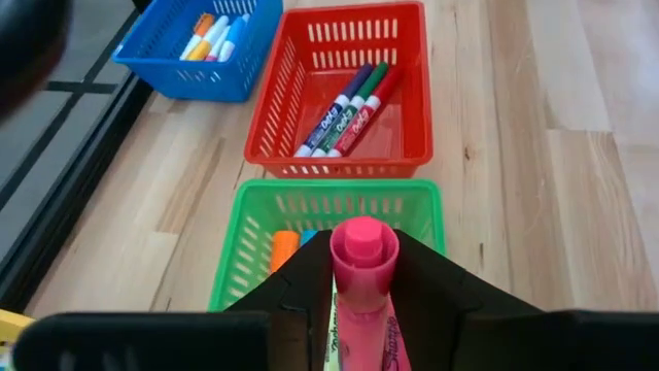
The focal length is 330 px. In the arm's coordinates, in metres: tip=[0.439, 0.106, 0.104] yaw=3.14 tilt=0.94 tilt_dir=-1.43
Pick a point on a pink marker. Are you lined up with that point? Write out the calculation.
Pink marker: at (362, 259)
Going straight down, the gripper lands at: (362, 246)
Gap right in the picture ≈ 0.001 m
Gap up in the picture ≈ -0.011 m
Picture right, in the arm's axes = (cos(yaw), sin(yaw)) = (cos(3.14), sin(3.14)) = (-1.000, 0.002)
Picture up, in the arm's axes = (-sin(yaw), cos(yaw)) = (-0.002, -1.000)
Move = gap right × picture right + gap up × picture up = 0.001 × (-1.000, 0.002) + (-0.011) × (-0.002, -1.000) = (-0.001, 0.011) m
Goal = tip + move = (0.439, 0.106) + (-0.001, 0.011) = (0.438, 0.117) m
Distance to move = √((-0.001)² + 0.011²) = 0.011 m
Lined up (within 0.02 m)? 0.011 < 0.02, so yes
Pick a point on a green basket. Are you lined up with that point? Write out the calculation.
Green basket: at (258, 221)
Going straight down, the gripper lands at: (362, 246)
Gap right in the picture ≈ -0.069 m
Gap up in the picture ≈ 0.051 m
Picture right, in the arm's axes = (cos(yaw), sin(yaw)) = (cos(3.14), sin(3.14)) = (-1.000, 0.002)
Picture up, in the arm's axes = (-sin(yaw), cos(yaw)) = (-0.002, -1.000)
Move = gap right × picture right + gap up × picture up = -0.069 × (-1.000, 0.002) + 0.051 × (-0.002, -1.000) = (0.069, -0.051) m
Goal = tip + move = (0.439, 0.106) + (0.069, -0.051) = (0.508, 0.055) m
Distance to move = √(0.069² + (-0.051)²) = 0.086 m
Lined up (within 0.02 m)? 0.086 ≥ 0.02, so no
